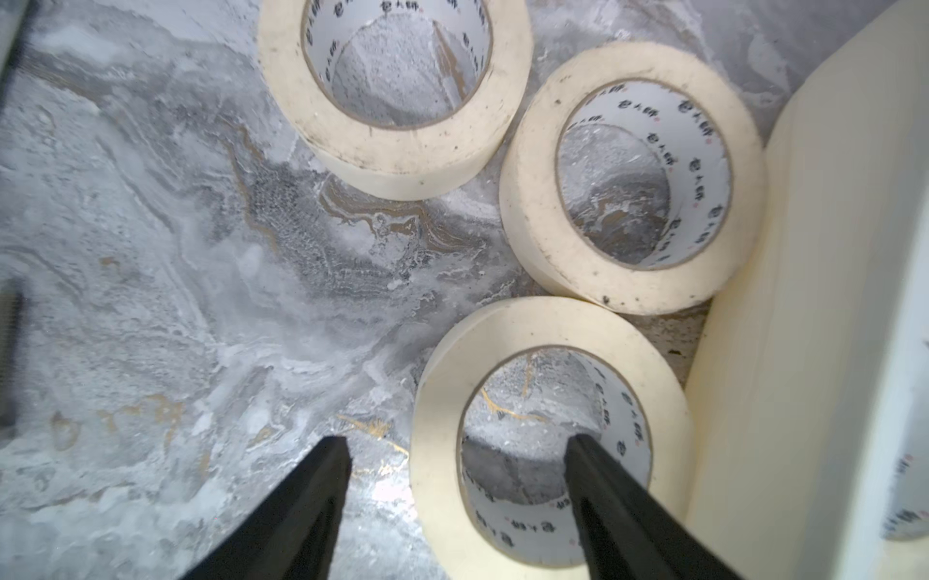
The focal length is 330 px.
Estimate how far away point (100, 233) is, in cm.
15.7
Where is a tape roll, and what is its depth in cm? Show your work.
Pixel: (640, 87)
Endpoints: (600, 304), (673, 48)
Size in pixels = √((673 − 600)² + (304 − 48)²) = 266 px
Physical size ≈ 11.3 cm
Distance = focal length × physical size ÷ size in pixels = 330 × 11.3 ÷ 266 = 14.0 cm
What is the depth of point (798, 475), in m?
0.091
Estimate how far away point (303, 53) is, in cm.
13.4
